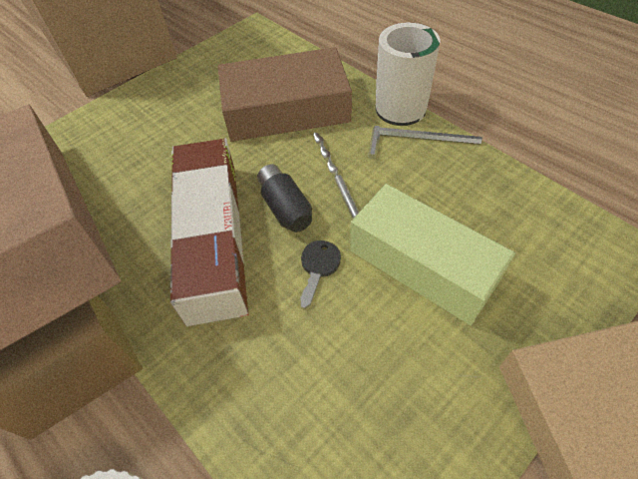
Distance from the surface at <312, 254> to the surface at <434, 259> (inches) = 2.7
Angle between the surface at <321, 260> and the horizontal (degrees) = 0
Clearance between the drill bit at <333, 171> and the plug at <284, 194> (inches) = 0.9
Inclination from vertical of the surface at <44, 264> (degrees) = 18
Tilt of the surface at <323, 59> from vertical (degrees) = 90
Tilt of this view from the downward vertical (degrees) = 35
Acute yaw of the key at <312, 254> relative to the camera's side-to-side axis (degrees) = 64
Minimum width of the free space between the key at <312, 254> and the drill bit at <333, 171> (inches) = 0.8
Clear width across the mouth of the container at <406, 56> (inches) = 1.1
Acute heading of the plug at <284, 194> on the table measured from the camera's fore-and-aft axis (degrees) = 25
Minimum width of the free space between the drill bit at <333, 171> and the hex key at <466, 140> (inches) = 0.9
